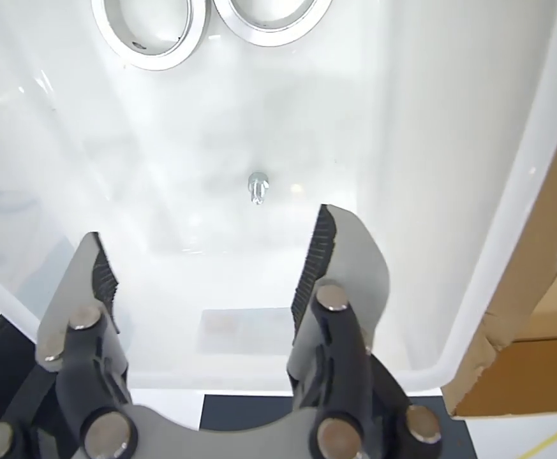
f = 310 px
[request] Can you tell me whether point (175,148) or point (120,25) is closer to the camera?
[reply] point (120,25)
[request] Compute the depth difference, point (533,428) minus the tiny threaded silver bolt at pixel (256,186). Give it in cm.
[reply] ~230.4 cm
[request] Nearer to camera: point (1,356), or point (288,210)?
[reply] point (288,210)
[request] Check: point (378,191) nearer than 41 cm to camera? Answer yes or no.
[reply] yes
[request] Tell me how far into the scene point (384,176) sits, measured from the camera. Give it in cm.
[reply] ~18.9 cm
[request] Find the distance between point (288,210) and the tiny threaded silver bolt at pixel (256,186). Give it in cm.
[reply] ~3.1 cm
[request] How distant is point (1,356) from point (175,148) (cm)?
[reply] ~78.7 cm
